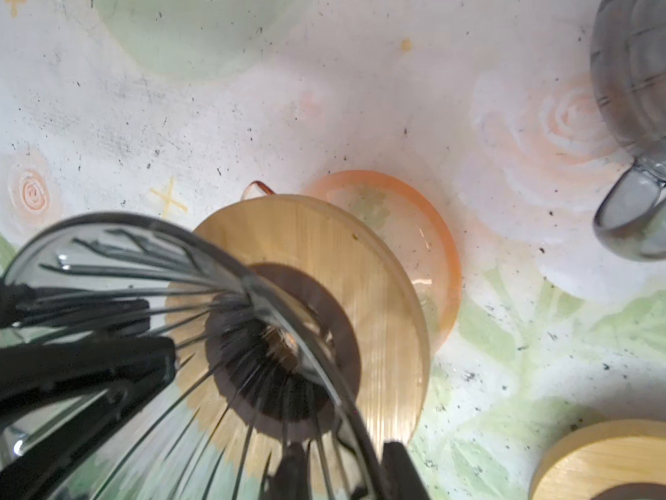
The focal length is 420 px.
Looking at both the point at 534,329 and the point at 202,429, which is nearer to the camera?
the point at 202,429

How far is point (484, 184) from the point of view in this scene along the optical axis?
0.200 m

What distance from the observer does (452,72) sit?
19.5cm

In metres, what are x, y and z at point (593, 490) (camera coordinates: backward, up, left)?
(-0.184, -0.097, -0.114)

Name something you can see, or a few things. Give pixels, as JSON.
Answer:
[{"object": "clear ribbed glass dripper", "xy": [144, 466]}]

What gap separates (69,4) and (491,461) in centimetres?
37.8

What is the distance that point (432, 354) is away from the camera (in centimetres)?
22.6

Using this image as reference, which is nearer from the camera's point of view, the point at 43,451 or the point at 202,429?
the point at 43,451

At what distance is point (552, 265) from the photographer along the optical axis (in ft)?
0.642

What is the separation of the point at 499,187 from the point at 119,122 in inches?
9.79

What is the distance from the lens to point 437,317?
0.221 meters

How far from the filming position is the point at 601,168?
180 millimetres

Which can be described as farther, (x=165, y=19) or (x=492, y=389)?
(x=165, y=19)

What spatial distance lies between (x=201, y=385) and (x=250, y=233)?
2.01 inches

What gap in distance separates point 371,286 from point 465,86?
120 millimetres

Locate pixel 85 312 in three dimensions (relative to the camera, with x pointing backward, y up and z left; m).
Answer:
(-0.121, -0.016, 0.070)

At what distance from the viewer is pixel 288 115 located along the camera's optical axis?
23.4 centimetres

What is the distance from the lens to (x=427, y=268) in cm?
21.8
